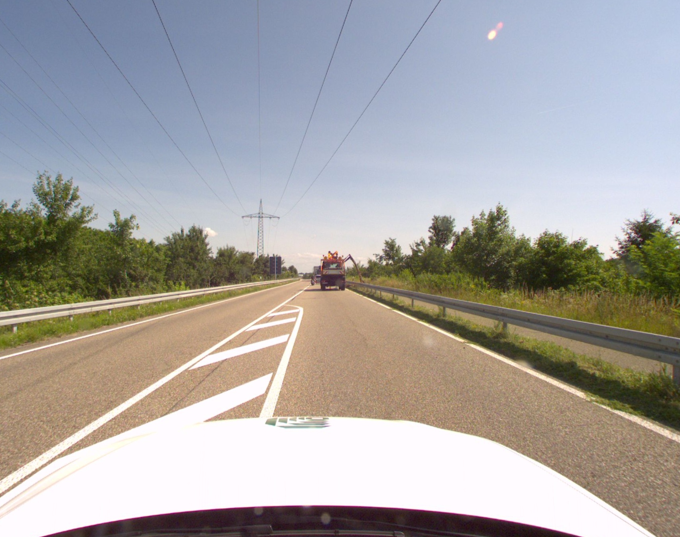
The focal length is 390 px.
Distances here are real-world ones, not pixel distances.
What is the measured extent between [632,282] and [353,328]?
756cm

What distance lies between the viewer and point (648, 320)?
9.40m

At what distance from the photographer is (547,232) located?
28028 mm

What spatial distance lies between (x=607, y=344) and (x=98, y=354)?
8.42 metres

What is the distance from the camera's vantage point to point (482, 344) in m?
8.49

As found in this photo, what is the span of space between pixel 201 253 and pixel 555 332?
39436mm

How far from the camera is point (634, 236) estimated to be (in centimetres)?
3645

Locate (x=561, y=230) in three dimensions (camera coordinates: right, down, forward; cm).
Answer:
(1419, -247, 2737)

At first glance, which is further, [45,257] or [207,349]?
[45,257]

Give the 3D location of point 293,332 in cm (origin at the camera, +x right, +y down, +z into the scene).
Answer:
(-127, 165, 1007)

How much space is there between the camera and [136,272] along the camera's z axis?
28.1 m

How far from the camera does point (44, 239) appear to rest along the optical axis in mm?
15166

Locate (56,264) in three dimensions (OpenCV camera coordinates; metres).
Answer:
(-12.92, -0.18, 16.23)

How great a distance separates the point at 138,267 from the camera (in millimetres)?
28033

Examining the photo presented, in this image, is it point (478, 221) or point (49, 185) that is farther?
point (478, 221)

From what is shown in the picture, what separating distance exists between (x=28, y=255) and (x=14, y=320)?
10.2m

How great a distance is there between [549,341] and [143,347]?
8702 mm

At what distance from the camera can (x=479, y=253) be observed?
2946cm

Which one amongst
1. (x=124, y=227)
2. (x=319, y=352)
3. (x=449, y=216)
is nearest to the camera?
(x=319, y=352)

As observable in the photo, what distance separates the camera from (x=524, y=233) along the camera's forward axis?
33174mm

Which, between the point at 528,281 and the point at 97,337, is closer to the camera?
the point at 97,337

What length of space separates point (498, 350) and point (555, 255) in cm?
2248

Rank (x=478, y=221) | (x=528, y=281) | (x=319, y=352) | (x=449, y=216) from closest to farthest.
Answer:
(x=319, y=352)
(x=528, y=281)
(x=478, y=221)
(x=449, y=216)
